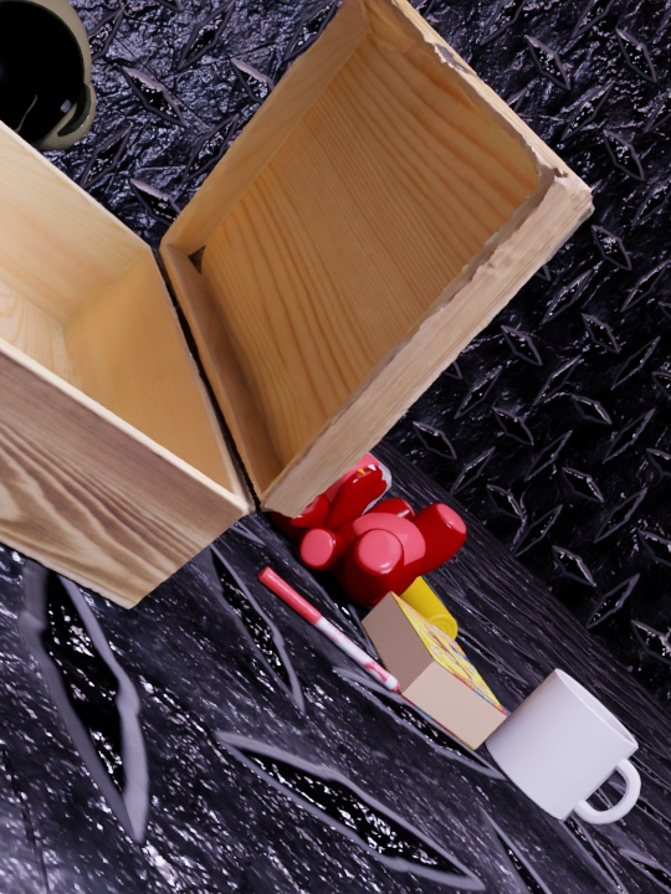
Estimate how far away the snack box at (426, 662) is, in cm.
98.4
